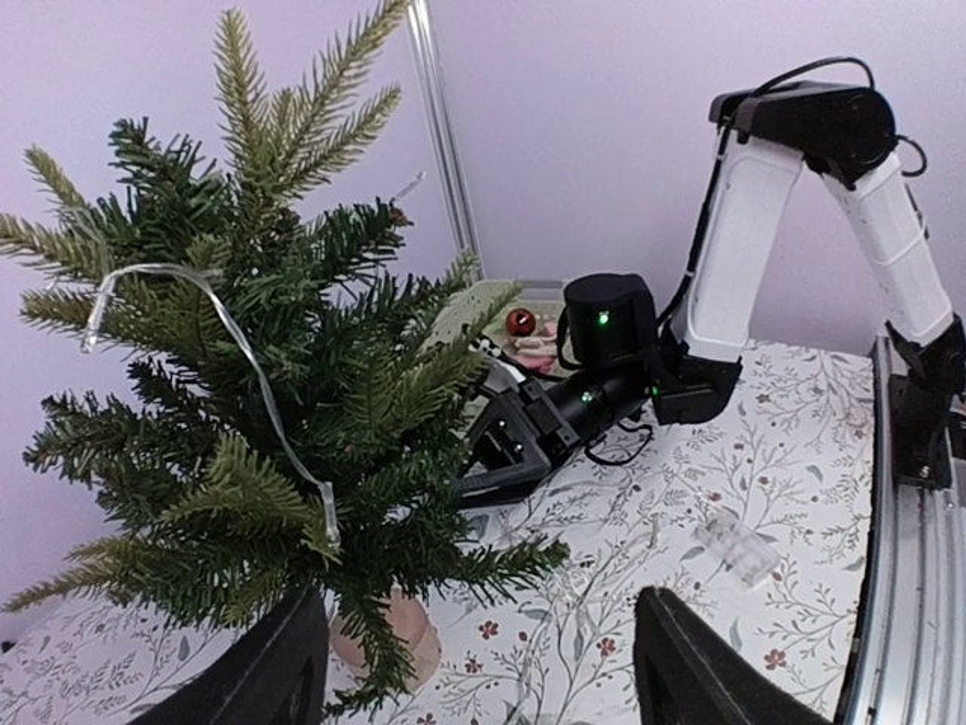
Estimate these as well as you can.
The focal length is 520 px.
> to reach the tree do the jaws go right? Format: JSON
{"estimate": false}
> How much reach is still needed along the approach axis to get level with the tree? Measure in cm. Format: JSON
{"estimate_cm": 9.8}
